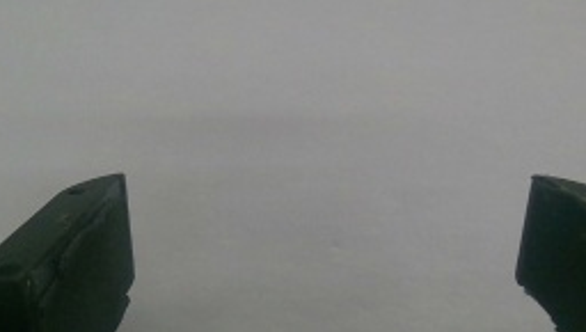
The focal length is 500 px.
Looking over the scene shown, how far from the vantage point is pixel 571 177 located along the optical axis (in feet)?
0.537

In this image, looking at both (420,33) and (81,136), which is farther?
(420,33)

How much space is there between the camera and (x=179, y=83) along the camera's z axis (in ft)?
0.543

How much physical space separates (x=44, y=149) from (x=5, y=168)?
11 millimetres

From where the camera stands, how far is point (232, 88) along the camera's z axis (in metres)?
0.167

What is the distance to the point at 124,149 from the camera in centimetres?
14.6

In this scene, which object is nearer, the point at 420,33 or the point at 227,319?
the point at 227,319

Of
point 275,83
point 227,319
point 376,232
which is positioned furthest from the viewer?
point 275,83

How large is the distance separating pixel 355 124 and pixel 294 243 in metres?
0.050

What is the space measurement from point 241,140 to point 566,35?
149 millimetres

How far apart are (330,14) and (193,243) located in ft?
0.368

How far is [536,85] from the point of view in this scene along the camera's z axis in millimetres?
190

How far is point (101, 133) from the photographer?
0.488ft

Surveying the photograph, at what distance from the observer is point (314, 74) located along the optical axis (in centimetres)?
17.7

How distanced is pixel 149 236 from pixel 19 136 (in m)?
0.053

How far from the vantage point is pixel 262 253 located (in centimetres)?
13.2

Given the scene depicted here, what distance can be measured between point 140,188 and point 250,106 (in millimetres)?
46

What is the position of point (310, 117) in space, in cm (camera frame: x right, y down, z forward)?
(0.5, -1.6, 16.4)

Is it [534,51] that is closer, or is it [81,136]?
[81,136]

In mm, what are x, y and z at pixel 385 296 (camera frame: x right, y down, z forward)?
(24, 34, 129)

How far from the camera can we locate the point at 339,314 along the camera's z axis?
0.124 metres

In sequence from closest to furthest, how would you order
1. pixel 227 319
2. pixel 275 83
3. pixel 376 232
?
pixel 227 319 < pixel 376 232 < pixel 275 83

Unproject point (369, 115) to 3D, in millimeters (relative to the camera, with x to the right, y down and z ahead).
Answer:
(25, -17, 168)
